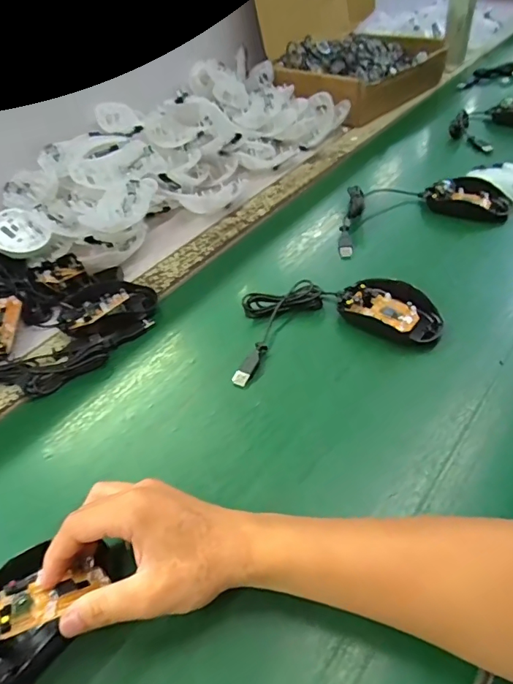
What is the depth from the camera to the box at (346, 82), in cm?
86.1
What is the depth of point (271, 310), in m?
0.469
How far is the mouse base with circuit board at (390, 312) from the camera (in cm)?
47.4
